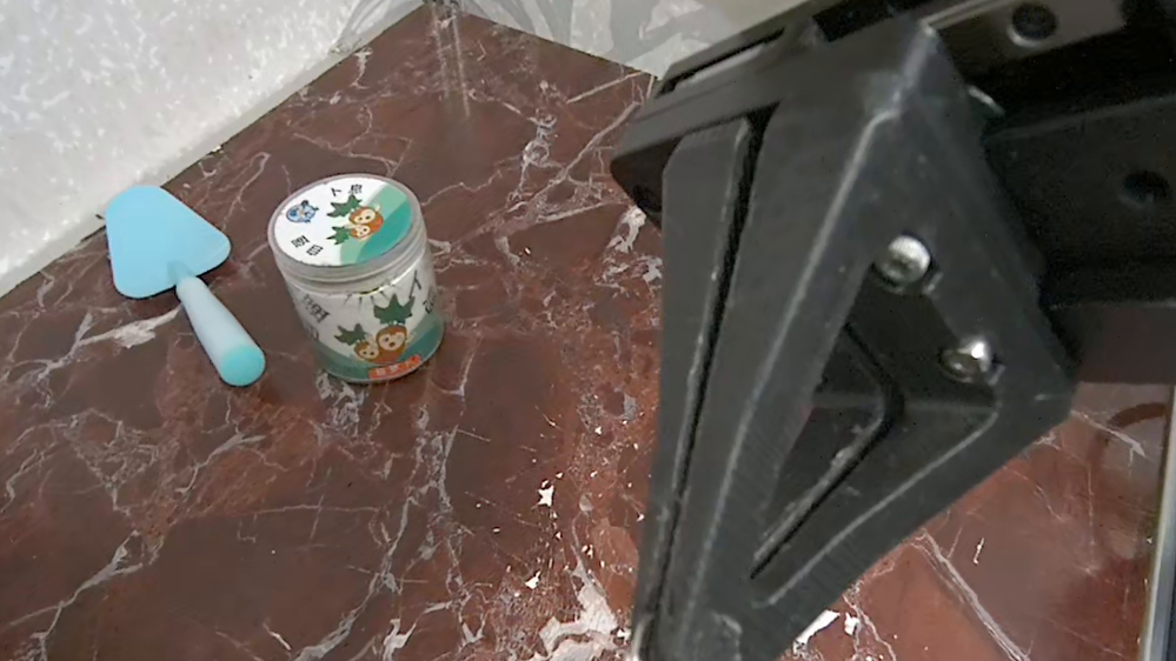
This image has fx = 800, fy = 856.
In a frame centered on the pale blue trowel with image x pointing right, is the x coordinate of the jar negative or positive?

Positive

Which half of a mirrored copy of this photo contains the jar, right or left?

Right

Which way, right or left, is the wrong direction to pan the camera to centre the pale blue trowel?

Right

